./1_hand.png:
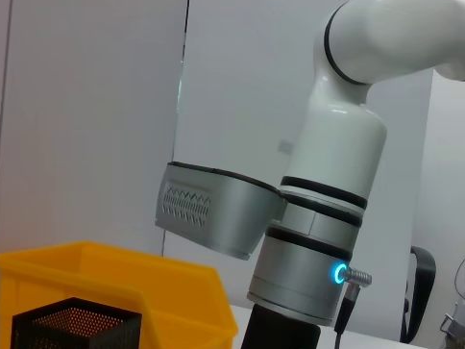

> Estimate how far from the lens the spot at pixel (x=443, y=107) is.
By my estimate, the spot at pixel (x=443, y=107) is 2382 millimeters from the camera.
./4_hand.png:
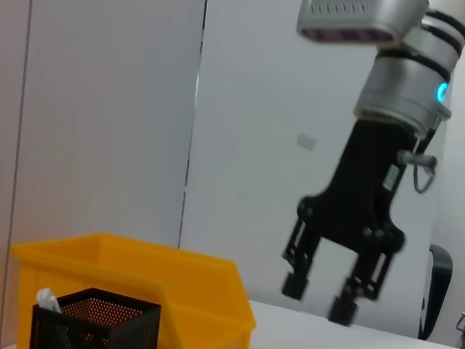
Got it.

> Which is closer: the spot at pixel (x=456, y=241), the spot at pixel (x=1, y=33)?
Looking at the spot at pixel (x=456, y=241) and the spot at pixel (x=1, y=33), the camera sits closer to the spot at pixel (x=1, y=33).
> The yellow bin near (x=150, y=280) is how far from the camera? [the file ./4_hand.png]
Measured from the camera, the yellow bin near (x=150, y=280) is 508 millimeters away.
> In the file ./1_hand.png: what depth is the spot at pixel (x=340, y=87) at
The estimated depth of the spot at pixel (x=340, y=87) from the camera is 418 millimeters.
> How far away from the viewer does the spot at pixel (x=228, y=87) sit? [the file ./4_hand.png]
The spot at pixel (x=228, y=87) lies at roughly 955 millimeters from the camera.
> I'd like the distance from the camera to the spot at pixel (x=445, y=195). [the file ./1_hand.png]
In camera coordinates, the spot at pixel (x=445, y=195) has a depth of 2392 millimeters.
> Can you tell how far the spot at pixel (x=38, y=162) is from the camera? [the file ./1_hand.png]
Along the camera's viewing axis, the spot at pixel (x=38, y=162) is 666 millimeters out.
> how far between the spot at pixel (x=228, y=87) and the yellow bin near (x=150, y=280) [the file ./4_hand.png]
The yellow bin near (x=150, y=280) lies at a distance from the spot at pixel (x=228, y=87) of about 510 millimeters.
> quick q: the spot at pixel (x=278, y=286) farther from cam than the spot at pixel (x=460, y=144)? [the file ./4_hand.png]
No
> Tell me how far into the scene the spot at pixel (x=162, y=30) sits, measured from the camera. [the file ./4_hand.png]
By my estimate, the spot at pixel (x=162, y=30) is 849 millimeters from the camera.
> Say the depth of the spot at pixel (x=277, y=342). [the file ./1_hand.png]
The distance between the lens and the spot at pixel (x=277, y=342) is 396 millimeters.
